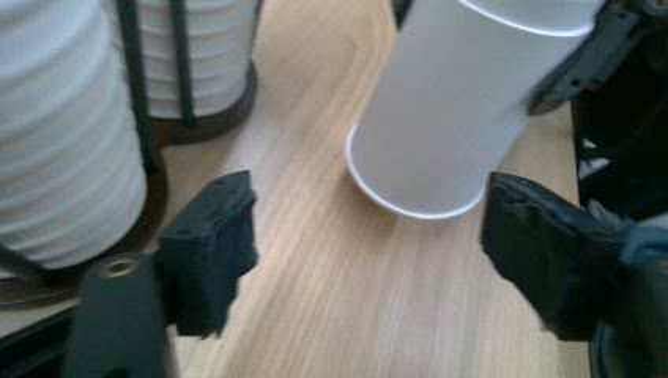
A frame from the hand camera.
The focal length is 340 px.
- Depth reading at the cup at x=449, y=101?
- From the lens, the cup at x=449, y=101 is about 13.5 centimeters away.
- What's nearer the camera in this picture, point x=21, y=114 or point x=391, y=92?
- Comparing point x=21, y=114 with point x=391, y=92, the nearer to the camera is point x=21, y=114.
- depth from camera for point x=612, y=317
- Measured from the camera, point x=612, y=317 is 6.4 centimeters away.
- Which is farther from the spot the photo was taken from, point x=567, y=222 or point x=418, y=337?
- For point x=567, y=222 versus point x=418, y=337, the deeper object is point x=418, y=337.
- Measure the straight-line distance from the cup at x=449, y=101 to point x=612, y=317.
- The real-world distance between the cup at x=449, y=101 and point x=612, y=317 is approximately 9.3 centimeters.
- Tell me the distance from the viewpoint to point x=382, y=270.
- The distance between the lens and point x=382, y=270 is 20.7 centimeters.
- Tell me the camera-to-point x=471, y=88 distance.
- The distance from the camera to point x=471, y=88 is 12.9 centimeters.
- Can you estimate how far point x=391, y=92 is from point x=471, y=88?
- The Euclidean distance from point x=471, y=88 to point x=391, y=92 measures 3.6 centimeters.
